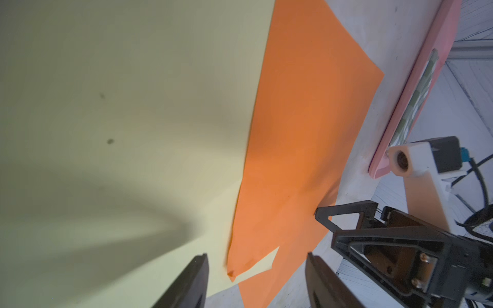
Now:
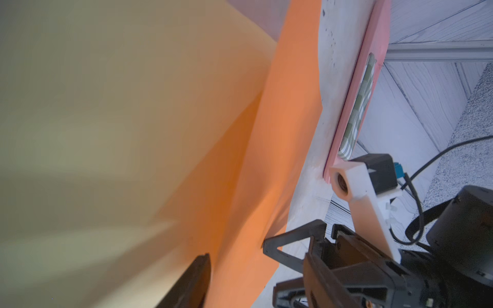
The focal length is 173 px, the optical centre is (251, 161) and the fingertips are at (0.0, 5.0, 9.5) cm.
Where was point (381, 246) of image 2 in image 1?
[438, 221]
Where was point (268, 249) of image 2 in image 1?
[320, 216]
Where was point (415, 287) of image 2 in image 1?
[471, 252]
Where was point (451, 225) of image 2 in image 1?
out of view
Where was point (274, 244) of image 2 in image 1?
[326, 212]
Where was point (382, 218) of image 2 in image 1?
[442, 195]
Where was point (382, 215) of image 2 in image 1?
[442, 192]
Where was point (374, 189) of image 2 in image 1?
[436, 167]
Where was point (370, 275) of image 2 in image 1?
[426, 232]
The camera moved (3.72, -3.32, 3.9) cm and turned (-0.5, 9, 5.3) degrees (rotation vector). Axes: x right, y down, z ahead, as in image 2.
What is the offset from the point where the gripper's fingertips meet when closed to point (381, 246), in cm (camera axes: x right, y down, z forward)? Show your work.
Match in image 1: (438, 221)
Lens distortion: small
Without the rotation = (438, 221) rotated by (0.5, -9, -5.3) degrees = (391, 197)
Disparity in y = 197 - 246 = -49 px
Pixels from centre = 197 - 161 = 36 px
Depth = (focal length * move down - pixels from centre * move ahead) / disparity = (173 * (-3.32) - 36 * 3.9) / (-49) = (-574.36 - 140.4) / (-49) = -714.76 / (-49) = 14.6 cm
Right of the camera: about 11.0 cm
Down from the camera: about 6.7 cm
Offset = (right, down, depth) - fingertips = (11.0, 6.7, 14.6) - (0.0, 5.0, 9.5) = (11.0, 1.7, 5.1) cm
Between the fingers? no
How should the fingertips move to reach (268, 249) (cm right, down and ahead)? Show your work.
Match in image 1: (320, 216)
Lens distortion: small
Without the rotation = (320, 216) rotated by (0.5, -9, -5.3) degrees = (294, 207)
Disparity in y = 207 - 249 = -42 px
Pixels from centre = 207 - 161 = 46 px
Depth = (focal length * move down - pixels from centre * move ahead) / disparity = (173 * (-3.32) - 46 * 3.9) / (-42) = (-574.36 - 179.4) / (-42) = -753.76 / (-42) = 17.9 cm
Right of the camera: about 1.7 cm
Down from the camera: about 8.4 cm
Offset = (right, down, depth) - fingertips = (1.7, 8.4, 17.9) - (0.0, 5.0, 9.5) = (1.7, 3.4, 8.4) cm
Between the fingers? no
